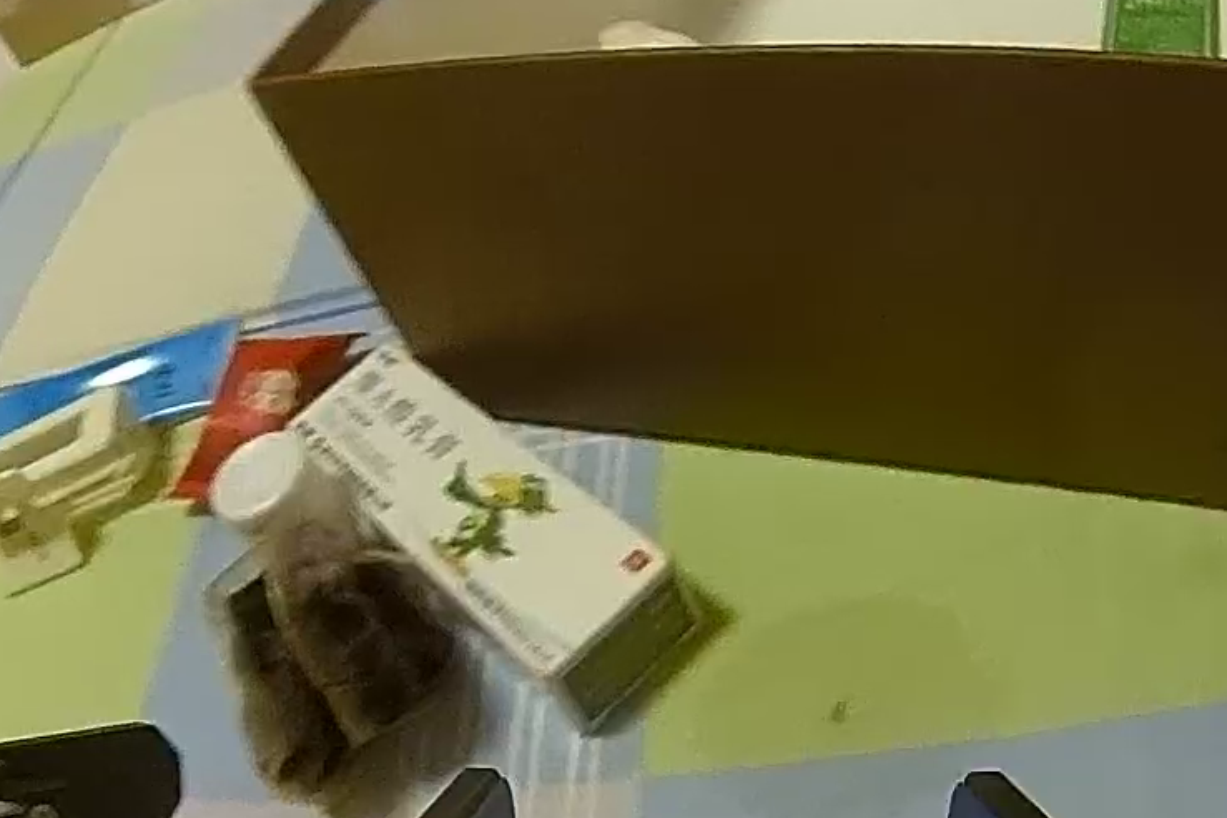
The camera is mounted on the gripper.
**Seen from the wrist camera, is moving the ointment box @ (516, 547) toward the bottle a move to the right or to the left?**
left

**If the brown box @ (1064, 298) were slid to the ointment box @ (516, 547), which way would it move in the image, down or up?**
down

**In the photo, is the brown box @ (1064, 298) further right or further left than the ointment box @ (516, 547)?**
right

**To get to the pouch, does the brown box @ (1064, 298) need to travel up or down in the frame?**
down

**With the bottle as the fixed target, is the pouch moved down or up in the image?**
up

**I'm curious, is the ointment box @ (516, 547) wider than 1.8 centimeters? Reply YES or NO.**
YES

